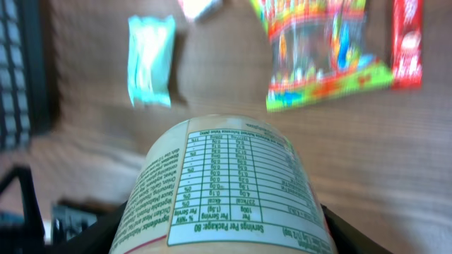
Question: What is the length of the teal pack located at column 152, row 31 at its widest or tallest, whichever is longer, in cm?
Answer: 13.7cm

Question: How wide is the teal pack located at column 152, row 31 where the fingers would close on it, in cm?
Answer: 6.2cm

